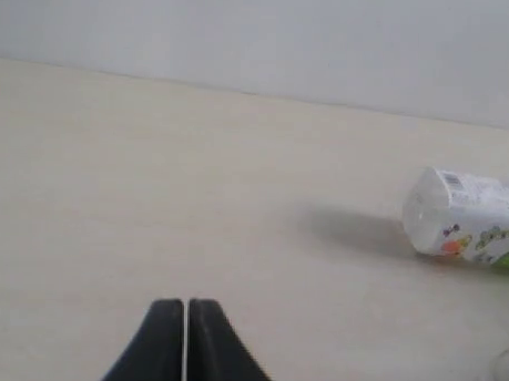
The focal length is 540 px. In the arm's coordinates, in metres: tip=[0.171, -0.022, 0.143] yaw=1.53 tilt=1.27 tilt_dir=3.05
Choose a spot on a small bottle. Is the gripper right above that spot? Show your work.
Small bottle: pixel (476, 218)
Spot straight below the gripper: below the image
Gap right in the image ≈ 0.251 m
Gap up in the image ≈ 0.251 m
Image right, in the arm's axes = (cos(yaw), sin(yaw)) = (cos(1.53), sin(1.53)) = (0.041, 0.999)
Image up, in the arm's axes = (-sin(yaw), cos(yaw)) = (-0.999, 0.041)
Move = gap right * image right + gap up * image up = 0.251 * (0.041, 0.999) + 0.251 * (-0.999, 0.041) = (-0.240, 0.261) m
Target = tip + move = (0.171, -0.022) + (-0.240, 0.261) = (-0.069, 0.239) m
Distance to move = sqrt((-0.240)^2 + 0.261^2) = 0.355 m
Lined up (within 0.02 m)? 0.355 >= 0.02, so no
